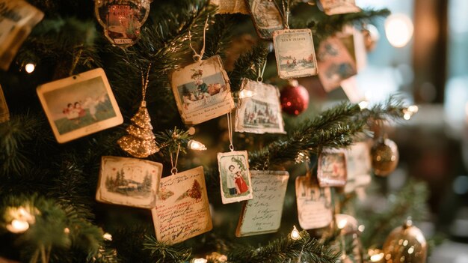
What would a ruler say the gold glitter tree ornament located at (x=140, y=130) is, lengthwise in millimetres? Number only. 98
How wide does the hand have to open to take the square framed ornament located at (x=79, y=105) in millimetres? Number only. 74
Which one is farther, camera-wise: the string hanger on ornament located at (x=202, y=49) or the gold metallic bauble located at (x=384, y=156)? gold metallic bauble
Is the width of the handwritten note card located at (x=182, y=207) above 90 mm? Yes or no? No
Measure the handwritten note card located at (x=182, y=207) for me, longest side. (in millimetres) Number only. 85
